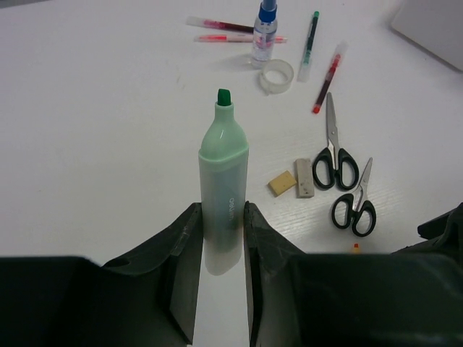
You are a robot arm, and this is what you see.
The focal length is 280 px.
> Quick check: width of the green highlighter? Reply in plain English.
About 2.1 cm.
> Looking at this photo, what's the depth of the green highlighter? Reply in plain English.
Approximately 11.3 cm.
